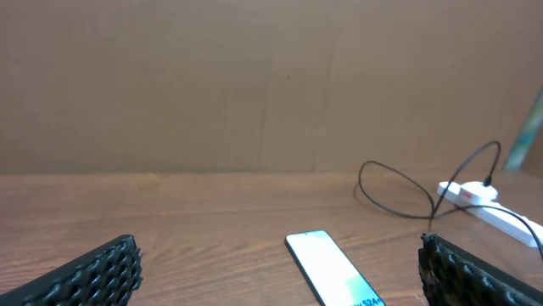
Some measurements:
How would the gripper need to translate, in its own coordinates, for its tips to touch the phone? 3.5 inches right, 9.4 inches down and 6.8 inches forward in the hand's frame.
